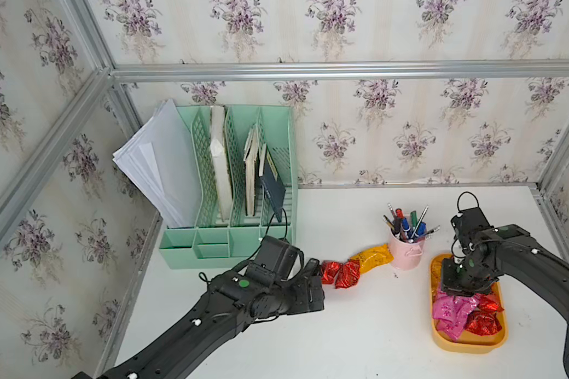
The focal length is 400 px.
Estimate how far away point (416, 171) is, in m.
1.251
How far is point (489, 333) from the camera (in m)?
0.901
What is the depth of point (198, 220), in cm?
104.1
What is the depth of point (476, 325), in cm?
90.0
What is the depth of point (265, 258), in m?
0.642
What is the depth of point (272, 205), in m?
1.085
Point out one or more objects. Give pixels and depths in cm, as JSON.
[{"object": "tan worn-edge book", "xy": [250, 157], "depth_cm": 100.1}, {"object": "green desk file organizer", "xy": [244, 162], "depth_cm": 99.9}, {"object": "pens in cup", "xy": [412, 229], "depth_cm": 101.4}, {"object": "dark blue book", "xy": [271, 180], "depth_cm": 112.7}]
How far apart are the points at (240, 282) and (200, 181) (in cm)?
56.7
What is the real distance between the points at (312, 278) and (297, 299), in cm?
5.2
